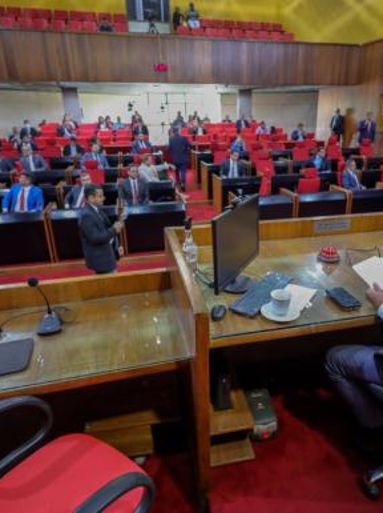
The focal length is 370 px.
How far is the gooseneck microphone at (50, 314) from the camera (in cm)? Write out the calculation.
Opposite edges: (36, 277), (47, 336)
Real size parallel to the image plane ≈ 27.4 cm
Apparent size = sqrt((47 - 36)^2 + (336 - 277)^2) = 60 px
Depth = focal length * real size / apparent size = 370 * 27.4 / 60 = 169.0 cm
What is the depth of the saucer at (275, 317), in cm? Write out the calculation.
Opposite edges: (260, 311), (300, 315)
Real size parallel to the image plane ≈ 17.9 cm
Apparent size = sqrt((300 - 260)^2 + (315 - 311)^2) = 40 px
Depth = focal length * real size / apparent size = 370 * 17.9 / 40 = 165.6 cm
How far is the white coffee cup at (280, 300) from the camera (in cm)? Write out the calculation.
Opposite edges: (280, 288), (280, 316)
Real size parallel to the image plane ≈ 12.1 cm
Apparent size = 316 - 288 = 28 px
Depth = focal length * real size / apparent size = 370 * 12.1 / 28 = 159.9 cm
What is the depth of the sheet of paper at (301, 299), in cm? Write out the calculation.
Opposite edges: (287, 289), (317, 289)
Real size parallel to the image plane ≈ 14.4 cm
Apparent size = 317 - 287 = 30 px
Depth = focal length * real size / apparent size = 370 * 14.4 / 30 = 177.6 cm
